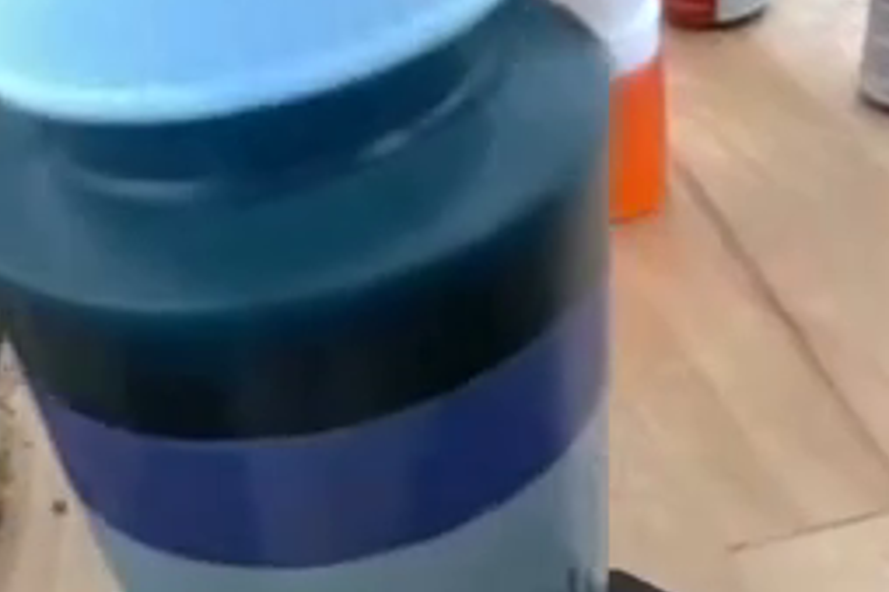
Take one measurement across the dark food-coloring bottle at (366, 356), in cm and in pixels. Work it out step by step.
Actual span ≈ 3.1 cm
Edges: (45, 410), (607, 316)
Span in pixels = √((607 − 45)² + (410 − 316)²) = 570 px
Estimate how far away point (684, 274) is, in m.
0.16
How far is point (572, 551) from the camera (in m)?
0.07
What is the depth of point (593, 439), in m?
0.07
